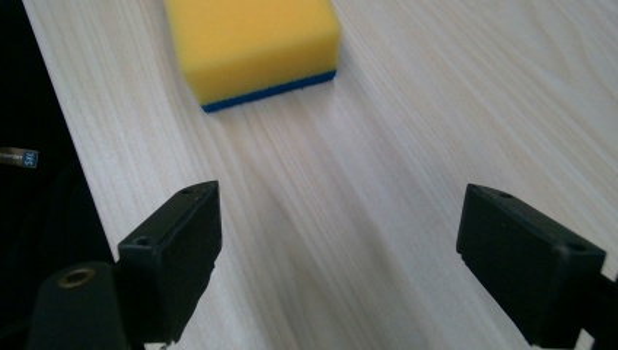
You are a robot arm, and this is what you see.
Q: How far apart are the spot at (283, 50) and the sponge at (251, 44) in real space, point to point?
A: 1.3 cm
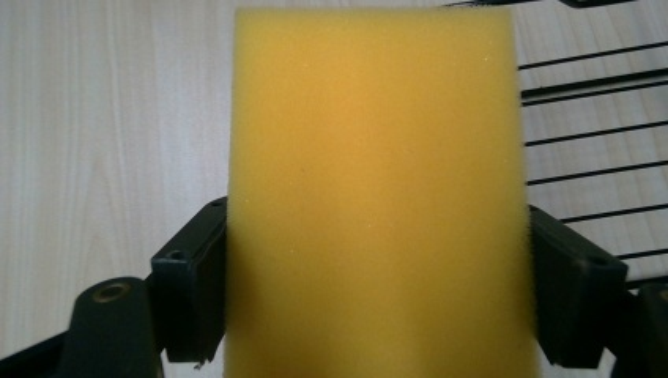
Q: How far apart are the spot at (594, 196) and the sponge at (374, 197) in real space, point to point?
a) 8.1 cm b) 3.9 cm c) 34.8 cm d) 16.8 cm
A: d
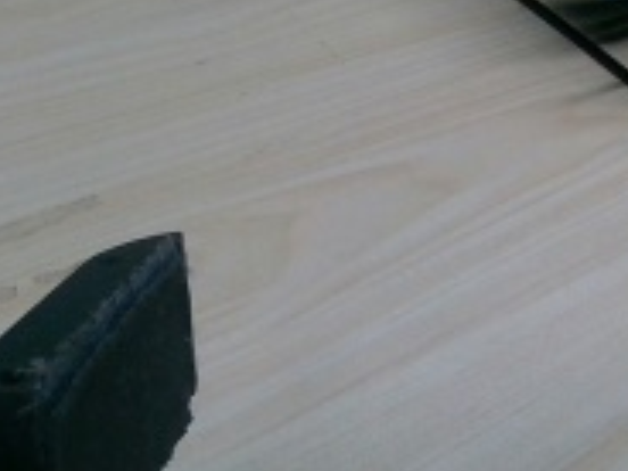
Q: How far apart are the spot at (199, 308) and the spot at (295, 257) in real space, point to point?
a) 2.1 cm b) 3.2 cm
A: b
